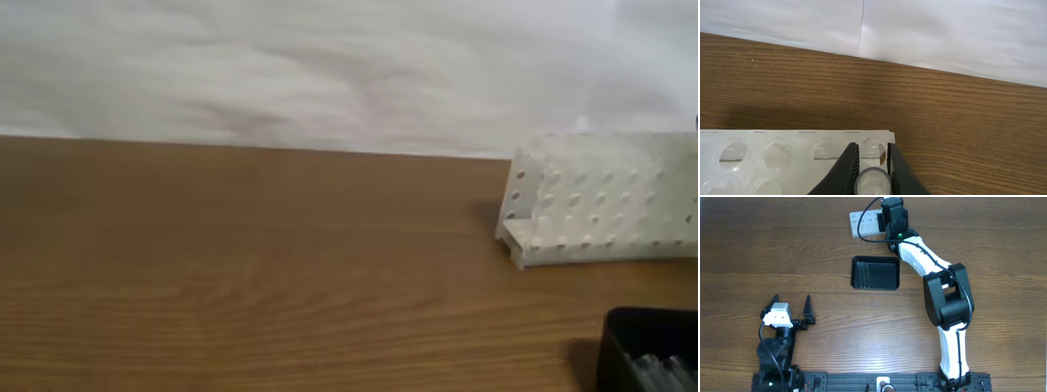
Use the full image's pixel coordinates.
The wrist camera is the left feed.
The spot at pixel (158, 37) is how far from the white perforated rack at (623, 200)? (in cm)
46.2
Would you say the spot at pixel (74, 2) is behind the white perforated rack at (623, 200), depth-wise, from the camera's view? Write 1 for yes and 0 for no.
1
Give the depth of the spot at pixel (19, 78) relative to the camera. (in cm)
59.9
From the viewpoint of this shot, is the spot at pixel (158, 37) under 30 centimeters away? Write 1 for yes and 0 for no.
0
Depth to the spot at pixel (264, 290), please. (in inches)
16.2
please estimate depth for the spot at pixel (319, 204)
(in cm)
52.9
